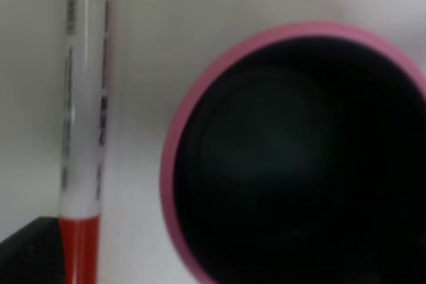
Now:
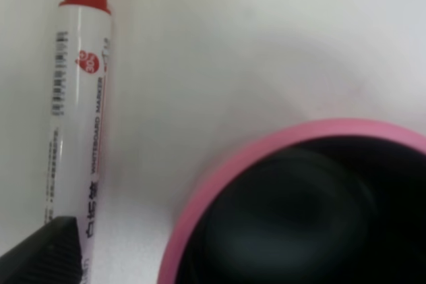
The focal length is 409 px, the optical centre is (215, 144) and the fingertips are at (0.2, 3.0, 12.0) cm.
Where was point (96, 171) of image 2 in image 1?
[105, 86]
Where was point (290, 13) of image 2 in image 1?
out of view
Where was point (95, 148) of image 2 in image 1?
[104, 66]
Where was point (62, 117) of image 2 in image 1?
[75, 36]
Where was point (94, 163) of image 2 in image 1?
[103, 79]
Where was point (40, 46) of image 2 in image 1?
out of view
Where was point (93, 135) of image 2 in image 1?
[102, 54]
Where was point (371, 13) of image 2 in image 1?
out of view
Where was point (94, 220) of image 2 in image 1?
[105, 129]
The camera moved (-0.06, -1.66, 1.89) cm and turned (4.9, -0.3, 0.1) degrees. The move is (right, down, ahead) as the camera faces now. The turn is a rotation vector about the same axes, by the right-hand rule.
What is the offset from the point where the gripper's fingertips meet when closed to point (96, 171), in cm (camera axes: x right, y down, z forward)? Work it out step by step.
Same point in image 1: (105, 86)
Lens distortion: small
Corrected for the turn = (105, 86) rotated by (-4.9, 0.3, -0.1) degrees = (108, 122)
Parallax in y = 122 - 171 = -49 px
Pixels from centre = 122 - 144 = -22 px
Depth = (focal length * move down - pixels from centre * move ahead) / parallax = (409 * (-1.66) - (-22) * 1.89) / (-49) = (-678.94 - (-41.58)) / (-49) = -637.36 / (-49) = 13.0 cm
Right of the camera = (x - centre x) * depth / focal length = (96 - 215) * 13.0 / 409 = -3.8 cm
Down from the camera = (y - centre y) * depth / focal length = (171 - 144) * 13.0 / 409 = 0.9 cm
From the fingertips = (right, down, depth) - fingertips = (-3.8, 0.9, 13.0) - (0.2, 3.0, 12.0) = (-4.0, -2.1, 1.0) cm
Between the fingers? no
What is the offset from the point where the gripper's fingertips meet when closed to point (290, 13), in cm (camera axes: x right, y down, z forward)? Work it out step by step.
Same point in image 1: out of view, so can't triangulate
Depth ~ 14.7 cm
Right of the camera = (x - centre x) * depth / focal length = (290 - 215) * 14.7 / 409 = 2.7 cm
Down from the camera = (y - centre y) * depth / focal length = (13 - 144) * 14.7 / 409 = -4.7 cm
From the fingertips = (right, down, depth) - fingertips = (2.7, -4.7, 14.7) - (0.2, 3.0, 12.0) = (2.5, -7.7, 2.7) cm
Between the fingers? no
